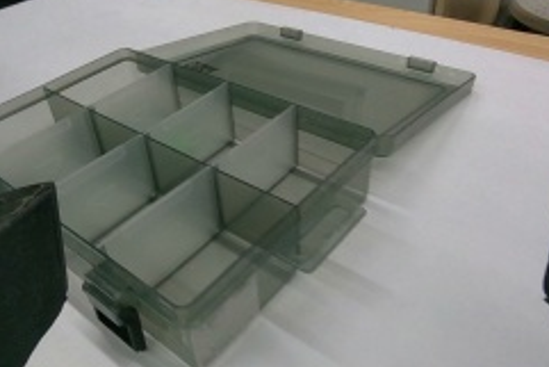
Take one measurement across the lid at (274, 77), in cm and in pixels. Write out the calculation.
Physical size ≈ 20.4 cm
Edge pixels: (152, 49), (436, 114)
Size in pixels = sqrt((436 - 152)^2 + (114 - 49)^2) = 291 px
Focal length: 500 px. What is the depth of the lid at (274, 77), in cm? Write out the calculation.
Depth = focal length * physical size / size in pixels = 500 * 20.4 / 291 = 35.1 cm
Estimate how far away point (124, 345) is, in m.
0.199
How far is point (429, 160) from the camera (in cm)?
28.2
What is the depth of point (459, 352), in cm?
18.7
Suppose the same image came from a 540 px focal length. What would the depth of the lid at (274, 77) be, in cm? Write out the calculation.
Depth = focal length * physical size / size in pixels = 540 * 20.4 / 291 = 37.9 cm
